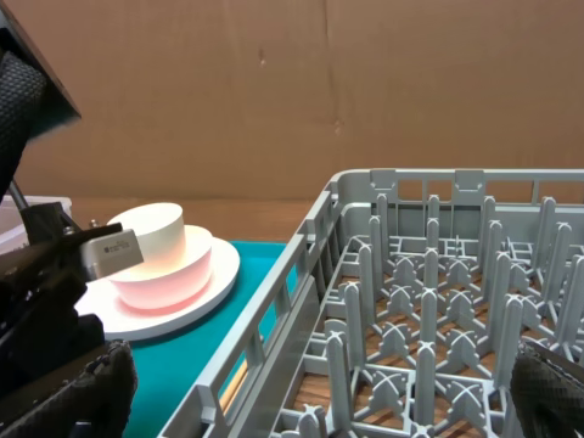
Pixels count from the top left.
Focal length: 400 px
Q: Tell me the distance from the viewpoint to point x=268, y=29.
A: Roughly 0.559 meters.
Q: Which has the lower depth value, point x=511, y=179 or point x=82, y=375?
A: Point x=82, y=375.
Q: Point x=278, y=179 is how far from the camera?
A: Roughly 0.661 meters.
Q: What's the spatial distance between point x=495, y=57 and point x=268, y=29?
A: Roughly 0.309 meters.
